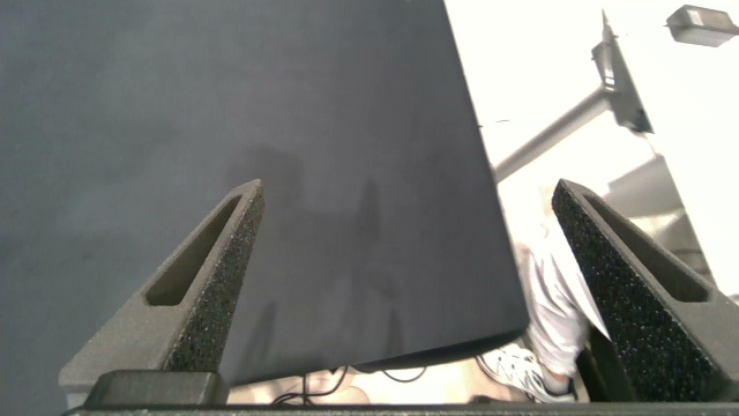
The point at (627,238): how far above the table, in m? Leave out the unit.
0.246

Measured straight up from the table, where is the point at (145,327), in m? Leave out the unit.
0.235

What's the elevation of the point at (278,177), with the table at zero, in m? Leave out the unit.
0.000

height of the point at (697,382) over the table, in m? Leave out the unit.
0.263

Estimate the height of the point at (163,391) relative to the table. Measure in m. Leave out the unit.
0.248

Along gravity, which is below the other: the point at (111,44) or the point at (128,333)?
point at (111,44)

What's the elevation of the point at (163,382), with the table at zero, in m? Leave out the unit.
0.247

